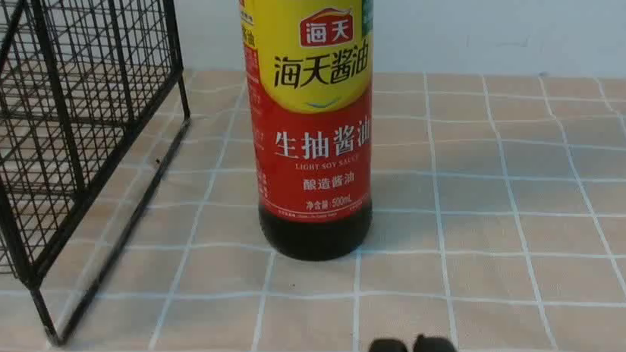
which farther the point at (227, 236) or the point at (452, 132):
point at (452, 132)
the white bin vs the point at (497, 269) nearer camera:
no white bin in this image
direct distance the point at (222, 219)–the point at (83, 319) (centimeters):
9.8
depth reading for the sauce bottle (centimeters):
31.6
